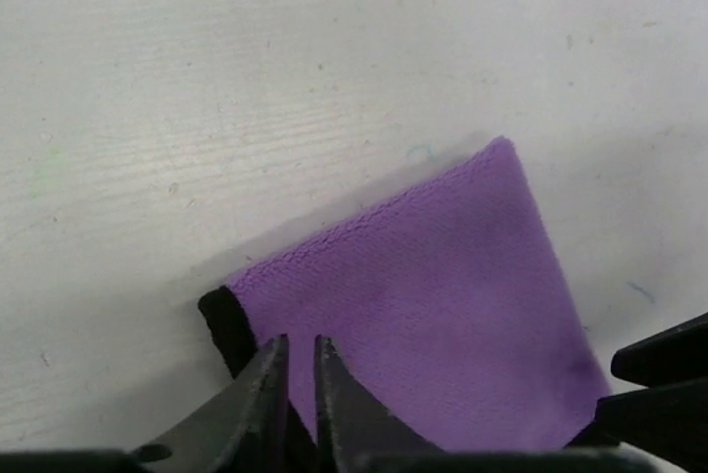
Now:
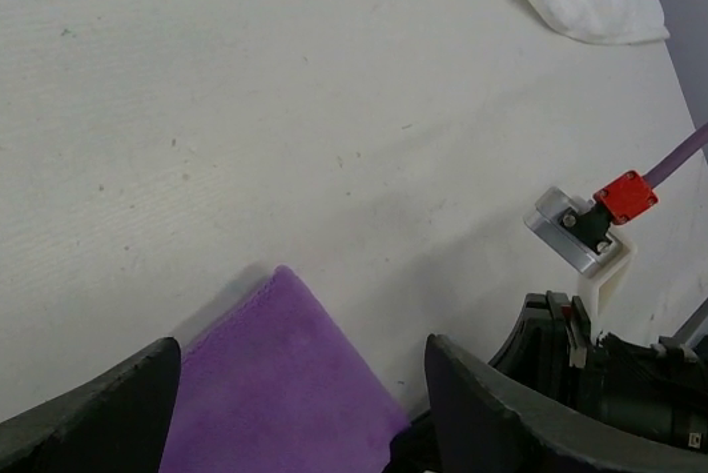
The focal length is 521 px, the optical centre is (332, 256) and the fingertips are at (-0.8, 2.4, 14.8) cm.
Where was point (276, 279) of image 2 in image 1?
[493, 149]
